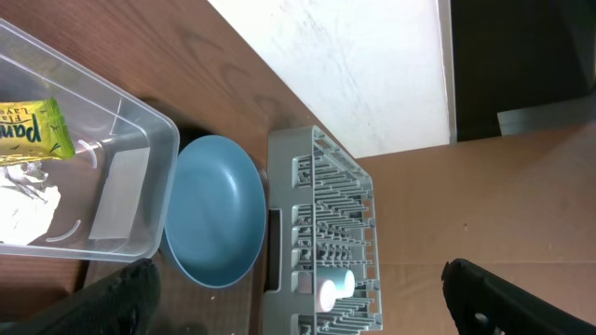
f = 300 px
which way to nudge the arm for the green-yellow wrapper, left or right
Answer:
Left
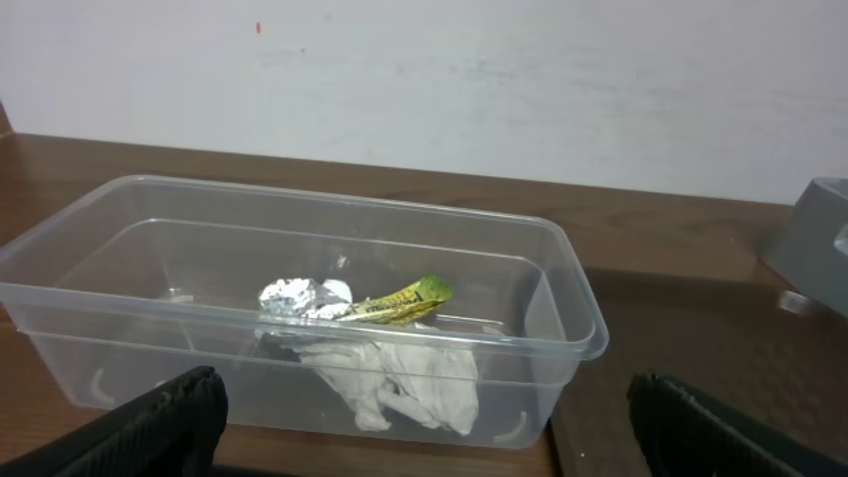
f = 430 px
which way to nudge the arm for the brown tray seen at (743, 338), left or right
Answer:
Right
